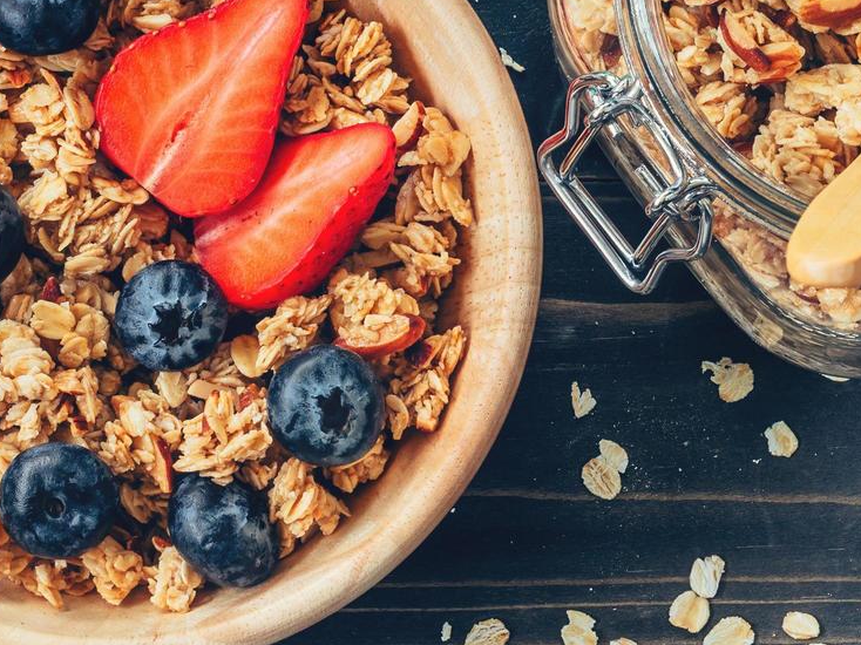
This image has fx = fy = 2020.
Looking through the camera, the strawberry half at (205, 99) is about twenty-eight centimetres away.
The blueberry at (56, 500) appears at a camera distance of twenty-seven centimetres.
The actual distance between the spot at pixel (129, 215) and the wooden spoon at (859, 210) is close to ten centimetres.
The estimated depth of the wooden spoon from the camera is twenty-seven centimetres.
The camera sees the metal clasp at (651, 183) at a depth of twenty-nine centimetres.
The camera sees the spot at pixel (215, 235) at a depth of twenty-nine centimetres.
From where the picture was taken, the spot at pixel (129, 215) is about twenty-eight centimetres away.
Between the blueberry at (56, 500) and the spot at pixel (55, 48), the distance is six centimetres.
